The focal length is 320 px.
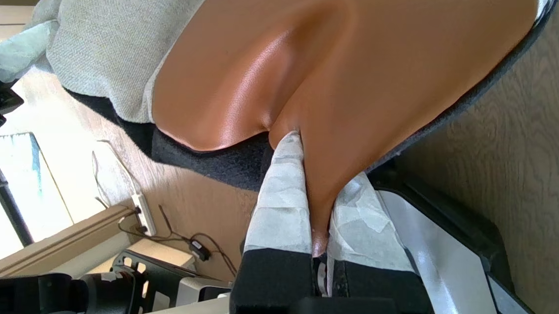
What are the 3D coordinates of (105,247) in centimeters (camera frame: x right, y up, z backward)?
(-72.9, -38.3, -132.1)

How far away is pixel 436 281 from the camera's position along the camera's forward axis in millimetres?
462

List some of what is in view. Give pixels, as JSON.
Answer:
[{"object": "orange panel", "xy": [360, 57]}]

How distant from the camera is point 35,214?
7.904 feet

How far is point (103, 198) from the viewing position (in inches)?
63.86

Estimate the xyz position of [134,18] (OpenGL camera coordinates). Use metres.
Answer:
(-0.085, 0.081, -0.186)

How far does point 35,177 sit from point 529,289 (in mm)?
2608

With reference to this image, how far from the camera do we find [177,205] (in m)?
1.251

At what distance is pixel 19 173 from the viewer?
2.256m

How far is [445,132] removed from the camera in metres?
0.610

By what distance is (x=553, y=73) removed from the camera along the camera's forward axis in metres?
0.492

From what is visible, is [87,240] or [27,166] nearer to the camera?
[87,240]

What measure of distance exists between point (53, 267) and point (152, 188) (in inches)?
17.16

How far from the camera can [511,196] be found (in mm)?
582

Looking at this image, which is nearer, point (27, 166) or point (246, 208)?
point (246, 208)

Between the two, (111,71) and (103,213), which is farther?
(103,213)

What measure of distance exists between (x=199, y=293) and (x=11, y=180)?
2673mm

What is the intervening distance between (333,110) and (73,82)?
17.6 cm
